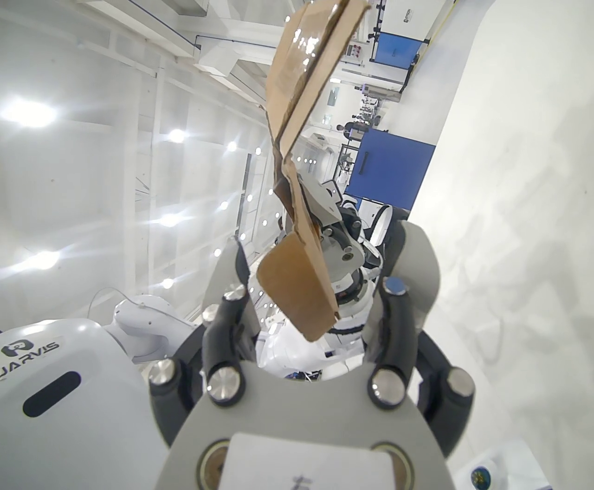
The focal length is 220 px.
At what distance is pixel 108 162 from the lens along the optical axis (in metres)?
3.506

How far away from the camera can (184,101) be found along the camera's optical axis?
14.462 feet

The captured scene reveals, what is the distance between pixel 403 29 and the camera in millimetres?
4038

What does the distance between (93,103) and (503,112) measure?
4.835 metres

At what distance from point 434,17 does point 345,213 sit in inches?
218.97

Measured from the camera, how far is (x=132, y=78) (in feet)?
11.391

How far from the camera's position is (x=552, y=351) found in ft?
0.543

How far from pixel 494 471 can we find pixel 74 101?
490.4 cm

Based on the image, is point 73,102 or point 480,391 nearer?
point 480,391

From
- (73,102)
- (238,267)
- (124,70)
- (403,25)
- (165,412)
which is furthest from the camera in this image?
(403,25)

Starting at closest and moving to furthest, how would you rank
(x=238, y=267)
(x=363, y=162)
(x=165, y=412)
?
(x=165, y=412), (x=238, y=267), (x=363, y=162)

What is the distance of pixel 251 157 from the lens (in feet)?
21.917

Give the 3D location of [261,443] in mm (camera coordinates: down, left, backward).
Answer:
(43, 9, -45)

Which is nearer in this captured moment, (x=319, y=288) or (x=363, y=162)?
(x=319, y=288)

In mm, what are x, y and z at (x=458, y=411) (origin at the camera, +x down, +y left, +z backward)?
(50, -44, -61)

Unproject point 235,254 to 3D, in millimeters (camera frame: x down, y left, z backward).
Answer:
(9, 35, -117)

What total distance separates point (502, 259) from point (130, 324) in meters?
0.640

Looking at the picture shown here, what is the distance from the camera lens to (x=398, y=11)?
3.699 meters

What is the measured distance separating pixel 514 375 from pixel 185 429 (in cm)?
27.0

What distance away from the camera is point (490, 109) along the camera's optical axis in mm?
379

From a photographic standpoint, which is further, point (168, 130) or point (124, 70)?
point (168, 130)

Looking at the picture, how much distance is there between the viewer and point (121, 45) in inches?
125.06

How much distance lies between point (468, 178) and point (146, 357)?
2.369ft
